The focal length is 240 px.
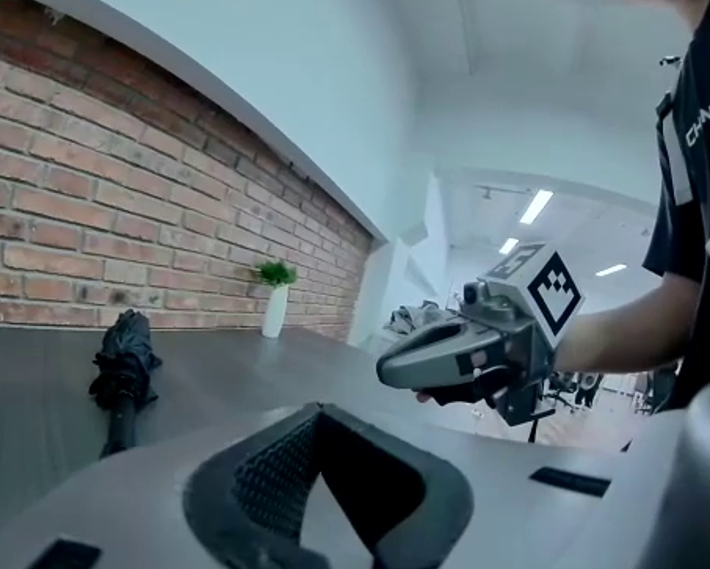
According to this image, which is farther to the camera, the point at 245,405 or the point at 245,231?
the point at 245,231

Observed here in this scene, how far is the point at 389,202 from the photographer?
164.0 cm

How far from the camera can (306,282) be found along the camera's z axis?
1166mm

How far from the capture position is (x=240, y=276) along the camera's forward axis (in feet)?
2.57

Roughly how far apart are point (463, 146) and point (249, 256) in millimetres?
1846

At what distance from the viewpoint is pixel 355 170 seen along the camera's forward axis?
1118 mm

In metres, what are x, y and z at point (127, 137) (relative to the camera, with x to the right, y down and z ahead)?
(-0.524, -0.362, 0.358)

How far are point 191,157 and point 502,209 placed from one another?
15.835 ft

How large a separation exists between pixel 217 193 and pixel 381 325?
1.50 metres

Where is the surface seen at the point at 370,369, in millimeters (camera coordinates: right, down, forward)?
(61, 306, 830)

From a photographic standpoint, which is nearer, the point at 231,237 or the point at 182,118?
the point at 182,118

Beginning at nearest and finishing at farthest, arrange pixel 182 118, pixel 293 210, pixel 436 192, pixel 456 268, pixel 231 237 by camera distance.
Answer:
pixel 182 118 < pixel 231 237 < pixel 293 210 < pixel 436 192 < pixel 456 268

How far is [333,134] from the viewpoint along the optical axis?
2.940 feet

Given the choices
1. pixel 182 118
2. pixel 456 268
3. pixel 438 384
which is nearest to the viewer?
pixel 438 384

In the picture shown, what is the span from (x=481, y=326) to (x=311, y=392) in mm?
441

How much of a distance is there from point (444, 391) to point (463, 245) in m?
6.27

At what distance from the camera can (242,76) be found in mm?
469

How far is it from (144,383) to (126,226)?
41.9 centimetres

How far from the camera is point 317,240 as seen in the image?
118.2 centimetres

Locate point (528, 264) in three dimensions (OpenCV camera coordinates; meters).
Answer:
(0.157, -0.019, 0.193)

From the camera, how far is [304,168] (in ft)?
2.89

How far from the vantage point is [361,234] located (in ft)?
5.44

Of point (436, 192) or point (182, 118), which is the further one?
point (436, 192)
